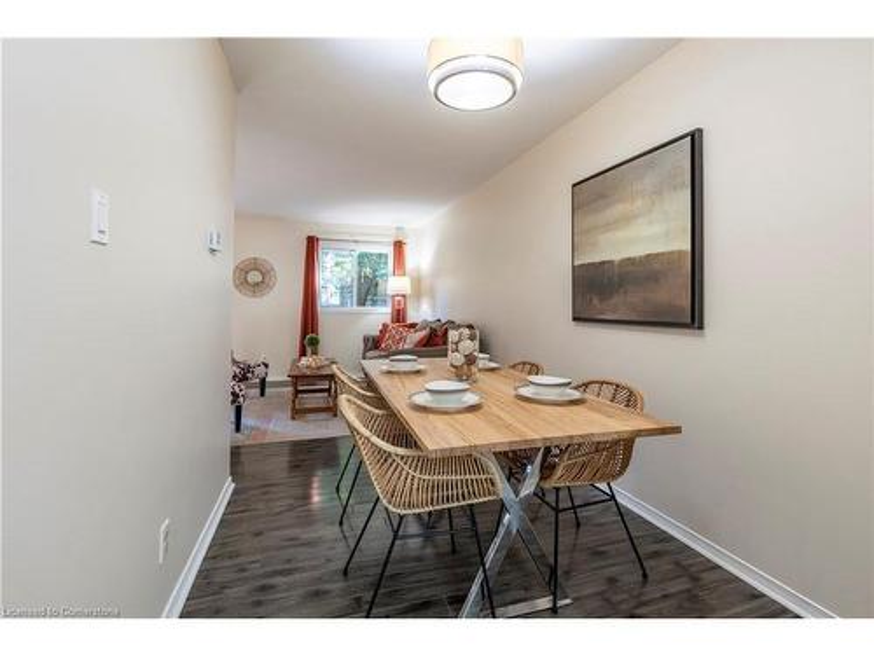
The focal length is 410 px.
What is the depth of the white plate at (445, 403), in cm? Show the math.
Edge pixels: (409, 402), (481, 401)
Real size ≈ 26.8 cm
Size in pixels = √((481 - 409)² + (402 - 401)²) = 72 px
Distance = focal length · real size / size in pixels = 410 · 26.8 / 72 = 152.6 cm
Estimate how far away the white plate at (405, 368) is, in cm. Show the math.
Edge pixels: (380, 369), (424, 368)
Real size ≈ 24.9 cm
Size in pixels = √((424 - 380)² + (369 - 368)²) = 44 px
Distance = focal length · real size / size in pixels = 410 · 24.9 / 44 = 232.0 cm
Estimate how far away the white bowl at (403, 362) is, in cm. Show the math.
Edge pixels: (386, 364), (420, 364)
Real size ≈ 19.8 cm
Size in pixels = 420 - 386 = 34 px
Distance = focal length · real size / size in pixels = 410 · 19.8 / 34 = 238.8 cm
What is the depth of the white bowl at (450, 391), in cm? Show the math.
Edge pixels: (424, 390), (469, 390)
Real size ≈ 16.6 cm
Size in pixels = 469 - 424 = 45 px
Distance = focal length · real size / size in pixels = 410 · 16.6 / 45 = 151.2 cm
